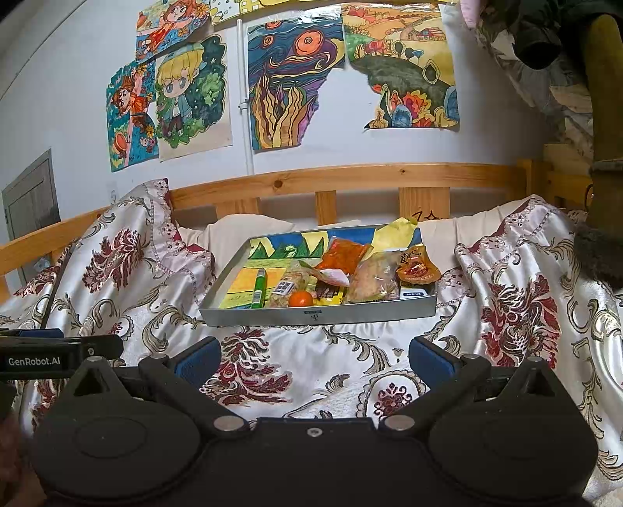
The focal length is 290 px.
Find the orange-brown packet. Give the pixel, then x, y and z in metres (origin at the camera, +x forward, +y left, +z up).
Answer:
(417,267), at (0.413, -0.150, 0.003)

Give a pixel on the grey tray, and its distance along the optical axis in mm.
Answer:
(315, 313), 386 mm

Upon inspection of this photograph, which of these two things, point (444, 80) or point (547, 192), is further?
point (444, 80)

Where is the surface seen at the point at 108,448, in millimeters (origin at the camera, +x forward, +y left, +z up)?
(38, 40, -35)

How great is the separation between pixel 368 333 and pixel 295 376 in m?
0.109

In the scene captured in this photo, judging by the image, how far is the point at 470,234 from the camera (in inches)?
18.85

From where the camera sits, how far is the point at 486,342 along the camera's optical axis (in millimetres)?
237

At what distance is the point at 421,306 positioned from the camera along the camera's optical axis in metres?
0.358

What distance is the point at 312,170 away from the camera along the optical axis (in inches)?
24.48

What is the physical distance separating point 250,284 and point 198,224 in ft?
1.074

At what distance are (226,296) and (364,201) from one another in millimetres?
370

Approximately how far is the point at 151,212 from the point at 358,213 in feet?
1.573

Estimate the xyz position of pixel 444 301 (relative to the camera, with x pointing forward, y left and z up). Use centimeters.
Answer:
(38.4, -18.2, -4.5)

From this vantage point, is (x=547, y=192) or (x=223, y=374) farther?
(x=547, y=192)

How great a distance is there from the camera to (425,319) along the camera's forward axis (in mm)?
361

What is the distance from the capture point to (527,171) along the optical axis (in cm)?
51.2

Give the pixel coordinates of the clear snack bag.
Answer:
(286,287)

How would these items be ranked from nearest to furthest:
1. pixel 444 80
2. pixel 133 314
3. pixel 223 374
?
pixel 223 374, pixel 133 314, pixel 444 80

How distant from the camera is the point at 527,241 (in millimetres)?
360

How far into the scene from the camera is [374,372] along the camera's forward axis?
0.295 m
